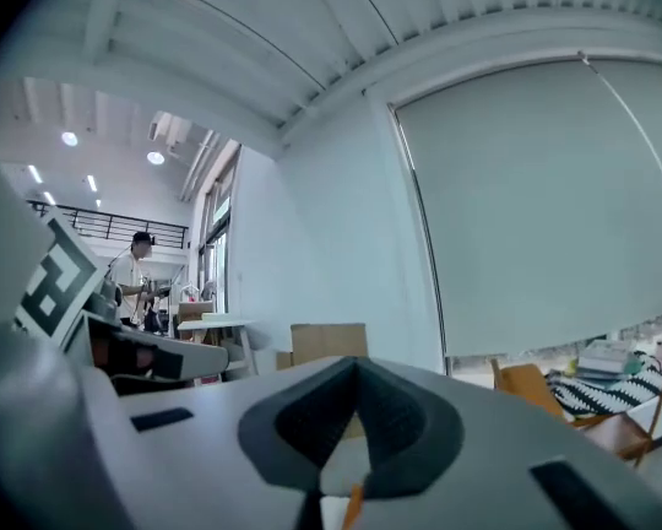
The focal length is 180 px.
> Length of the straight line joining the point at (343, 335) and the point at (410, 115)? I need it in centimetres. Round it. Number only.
161
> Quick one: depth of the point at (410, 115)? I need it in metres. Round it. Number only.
1.08
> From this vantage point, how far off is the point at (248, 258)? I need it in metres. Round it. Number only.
1.99
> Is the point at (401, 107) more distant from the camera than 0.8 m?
yes
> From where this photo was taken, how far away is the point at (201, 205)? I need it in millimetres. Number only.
5348
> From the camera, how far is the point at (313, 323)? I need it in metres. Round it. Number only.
1.23
